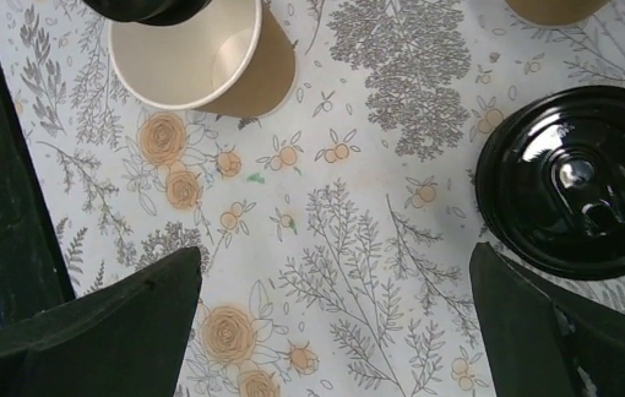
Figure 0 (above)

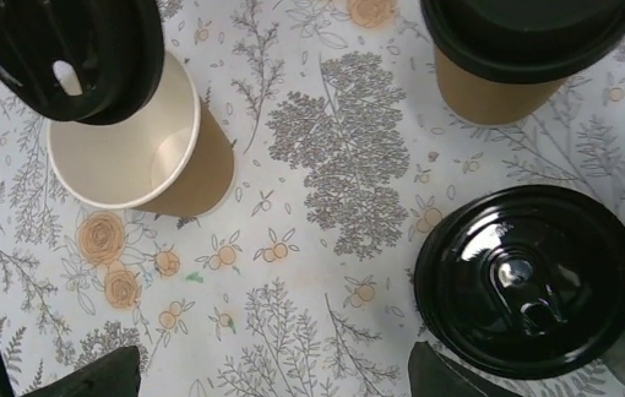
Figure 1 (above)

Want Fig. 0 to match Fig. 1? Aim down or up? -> up
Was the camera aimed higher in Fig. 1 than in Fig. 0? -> yes
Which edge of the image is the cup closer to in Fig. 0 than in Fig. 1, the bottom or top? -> top
